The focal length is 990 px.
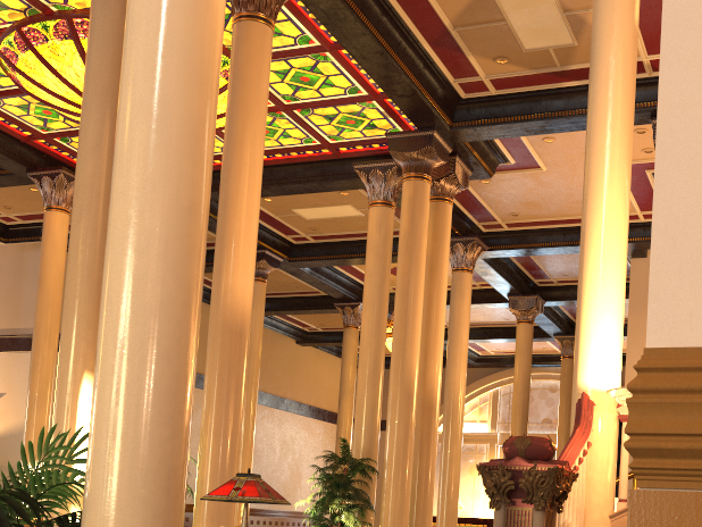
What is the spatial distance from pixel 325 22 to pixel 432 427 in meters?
5.10

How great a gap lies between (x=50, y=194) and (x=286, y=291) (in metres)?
8.33

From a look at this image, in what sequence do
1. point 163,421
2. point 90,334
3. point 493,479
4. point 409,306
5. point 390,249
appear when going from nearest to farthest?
point 163,421 → point 493,479 → point 90,334 → point 409,306 → point 390,249

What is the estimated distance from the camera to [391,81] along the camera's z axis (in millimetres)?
11359

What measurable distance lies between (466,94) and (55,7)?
4.58 meters

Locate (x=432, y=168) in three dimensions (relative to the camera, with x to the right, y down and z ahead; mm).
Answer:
(999, -1152, 12721)

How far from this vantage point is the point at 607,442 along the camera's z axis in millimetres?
6866

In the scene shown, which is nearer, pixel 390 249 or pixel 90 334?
pixel 90 334

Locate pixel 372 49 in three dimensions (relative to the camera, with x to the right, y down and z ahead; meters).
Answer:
(0.20, -2.13, 10.70)

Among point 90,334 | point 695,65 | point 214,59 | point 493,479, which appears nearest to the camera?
point 695,65

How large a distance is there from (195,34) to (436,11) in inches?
277

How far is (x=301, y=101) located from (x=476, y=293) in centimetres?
946

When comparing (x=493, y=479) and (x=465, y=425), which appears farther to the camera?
(x=465, y=425)

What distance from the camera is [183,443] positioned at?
3.50 m

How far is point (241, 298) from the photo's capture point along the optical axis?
854 centimetres

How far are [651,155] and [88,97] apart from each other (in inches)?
311

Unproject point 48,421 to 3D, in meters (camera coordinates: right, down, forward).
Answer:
(-4.29, 2.26, 14.28)

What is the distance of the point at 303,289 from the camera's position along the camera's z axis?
22.4m

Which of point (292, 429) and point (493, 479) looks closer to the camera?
point (493, 479)

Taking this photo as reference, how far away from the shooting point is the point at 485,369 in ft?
96.8

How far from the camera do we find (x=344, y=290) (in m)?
21.1

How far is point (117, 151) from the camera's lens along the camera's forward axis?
3728 millimetres

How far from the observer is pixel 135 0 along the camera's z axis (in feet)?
12.6
